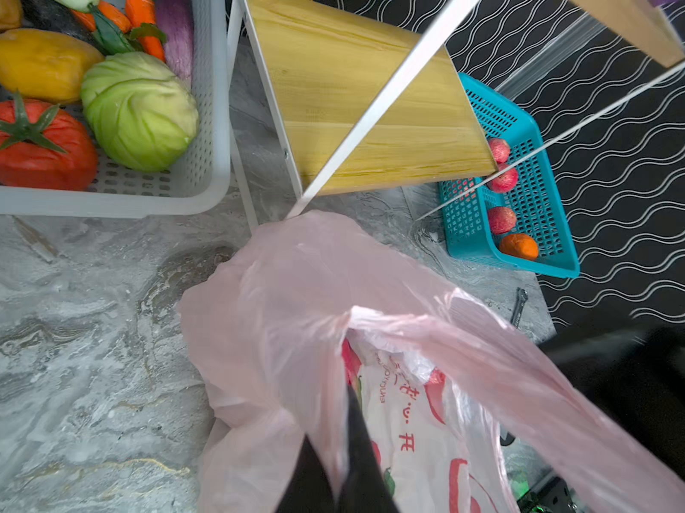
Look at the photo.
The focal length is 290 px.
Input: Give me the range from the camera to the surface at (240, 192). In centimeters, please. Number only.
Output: 36.5
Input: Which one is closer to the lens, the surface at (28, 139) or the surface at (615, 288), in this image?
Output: surface at (28, 139)
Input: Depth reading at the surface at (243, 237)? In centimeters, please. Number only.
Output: 35.4
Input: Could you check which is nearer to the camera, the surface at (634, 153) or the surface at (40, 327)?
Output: surface at (40, 327)
